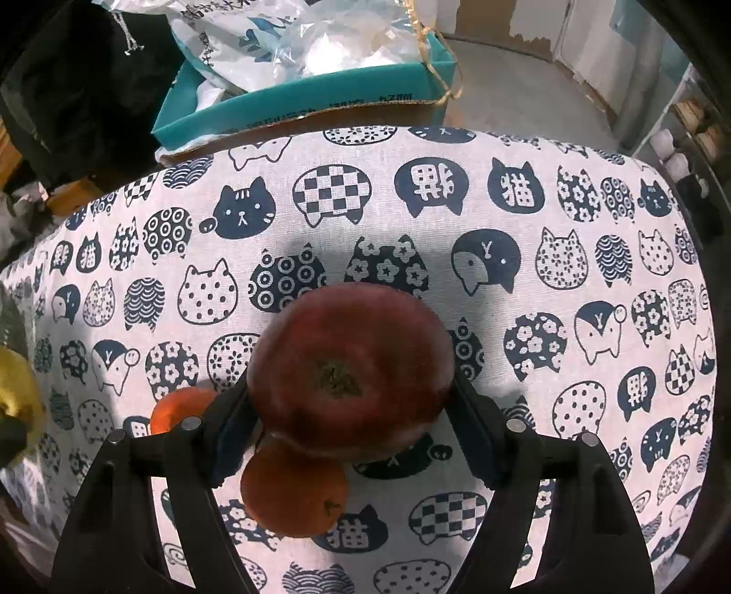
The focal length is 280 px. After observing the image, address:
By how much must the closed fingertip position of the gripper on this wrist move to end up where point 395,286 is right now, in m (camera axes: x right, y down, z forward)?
(0.019, -0.041, 0.007)

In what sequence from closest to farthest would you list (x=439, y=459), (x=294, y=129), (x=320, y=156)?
(x=439, y=459)
(x=320, y=156)
(x=294, y=129)

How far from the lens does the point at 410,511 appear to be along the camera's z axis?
10.7 centimetres

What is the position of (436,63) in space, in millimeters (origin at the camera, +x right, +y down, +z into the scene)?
(85, -239, 208)

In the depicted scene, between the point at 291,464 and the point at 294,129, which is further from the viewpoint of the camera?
the point at 294,129

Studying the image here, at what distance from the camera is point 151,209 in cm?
14.7

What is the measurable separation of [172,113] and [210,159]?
22.7 centimetres

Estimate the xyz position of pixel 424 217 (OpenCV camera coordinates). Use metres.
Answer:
(0.036, -0.040, 0.137)

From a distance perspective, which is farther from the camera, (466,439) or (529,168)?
(529,168)

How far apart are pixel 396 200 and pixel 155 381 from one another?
17.2cm

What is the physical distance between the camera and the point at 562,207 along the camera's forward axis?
0.422 ft

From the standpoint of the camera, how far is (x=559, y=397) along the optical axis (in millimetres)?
113

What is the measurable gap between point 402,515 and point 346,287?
11.5 centimetres

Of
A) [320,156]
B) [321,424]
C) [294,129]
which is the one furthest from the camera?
[294,129]

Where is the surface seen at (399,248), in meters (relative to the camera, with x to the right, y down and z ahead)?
(0.023, -0.024, 0.138)

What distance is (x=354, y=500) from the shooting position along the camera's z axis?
0.112 metres

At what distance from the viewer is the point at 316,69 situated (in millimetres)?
232

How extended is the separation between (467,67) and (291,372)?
4.097 ft

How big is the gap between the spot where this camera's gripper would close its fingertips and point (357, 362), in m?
0.055

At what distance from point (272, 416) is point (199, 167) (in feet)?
0.507

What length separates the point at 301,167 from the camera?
0.141 metres

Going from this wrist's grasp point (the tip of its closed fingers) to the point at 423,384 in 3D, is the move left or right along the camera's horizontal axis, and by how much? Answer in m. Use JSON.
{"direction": "right", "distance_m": 0.020}

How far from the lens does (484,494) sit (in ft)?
0.343

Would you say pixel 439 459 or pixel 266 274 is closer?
pixel 439 459

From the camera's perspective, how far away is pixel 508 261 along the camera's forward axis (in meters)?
0.131

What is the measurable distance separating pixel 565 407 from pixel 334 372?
13.0 centimetres

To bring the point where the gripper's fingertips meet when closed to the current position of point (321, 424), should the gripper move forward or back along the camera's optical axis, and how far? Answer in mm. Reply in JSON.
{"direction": "back", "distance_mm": 53}
